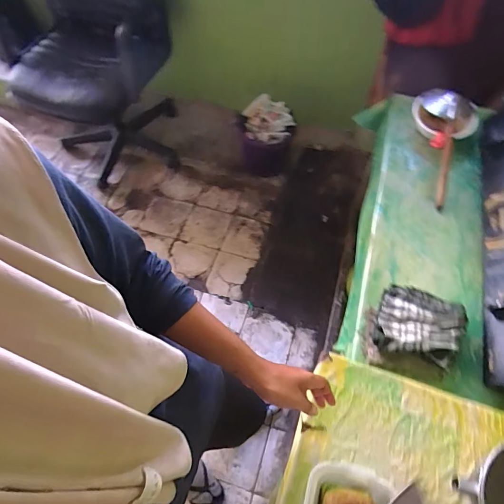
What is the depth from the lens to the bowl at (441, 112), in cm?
95.6
